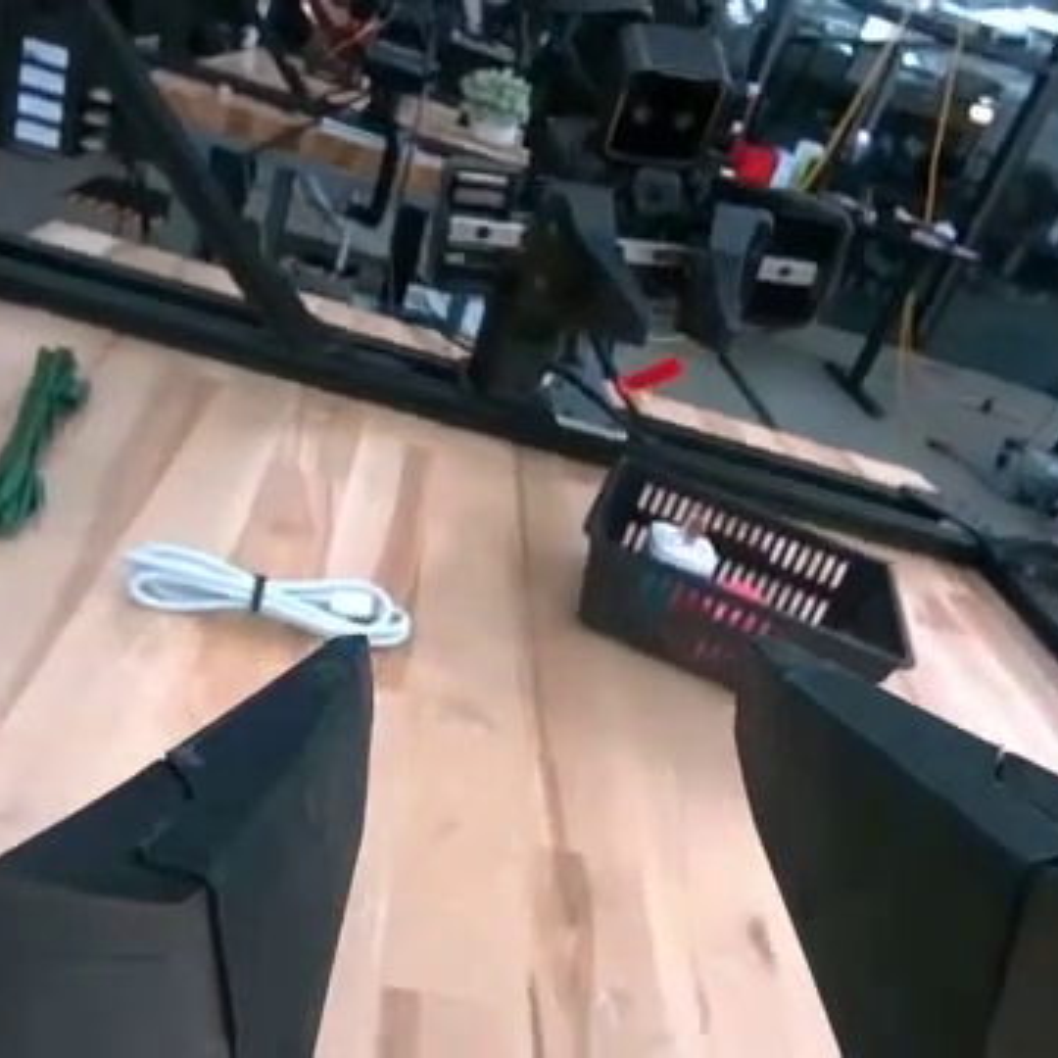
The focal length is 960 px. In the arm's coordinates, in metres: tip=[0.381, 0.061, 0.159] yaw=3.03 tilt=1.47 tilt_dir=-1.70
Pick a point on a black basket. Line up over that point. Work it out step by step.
Black basket: pixel (674, 612)
Spot straight below the gripper: below the picture
Gap right in the picture: about 0.113 m
Gap up in the picture: about 0.285 m
Picture right, in the arm's axes = (cos(yaw), sin(yaw)) = (cos(3.03), sin(3.03)) = (-0.994, 0.111)
Picture up, in the arm's axes = (-sin(yaw), cos(yaw)) = (-0.111, -0.994)
Move = gap right * picture right + gap up * picture up = 0.113 * (-0.994, 0.111) + 0.285 * (-0.111, -0.994) = (-0.144, -0.271) m
Goal = tip + move = (0.381, 0.061) + (-0.144, -0.271) = (0.237, -0.210) m
Distance to move = sqrt((-0.144)^2 + (-0.271)^2) = 0.307 m
Already lined up (within 0.02 m)? 0.307 >= 0.02, so no
